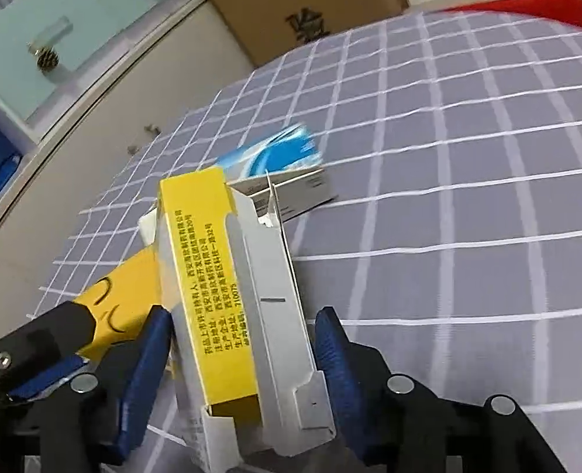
the flattened carton at (x=242, y=326) depth value (cm): 10.0
foreground pick, point (x=38, y=228) vs point (x=277, y=281): point (x=277, y=281)
more distant of point (x=249, y=93) / point (x=268, y=134): point (x=249, y=93)
point (x=139, y=349) range from camera (cm): 8.6
